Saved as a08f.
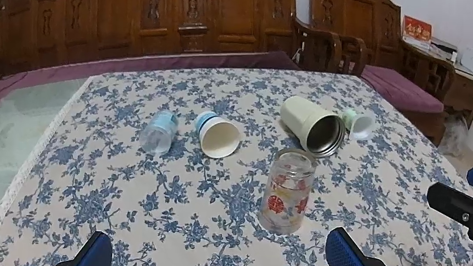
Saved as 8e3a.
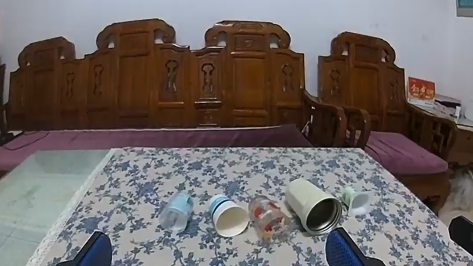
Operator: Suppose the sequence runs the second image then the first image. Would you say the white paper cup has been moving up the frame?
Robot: yes
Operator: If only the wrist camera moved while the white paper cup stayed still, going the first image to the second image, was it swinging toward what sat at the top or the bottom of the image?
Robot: the top
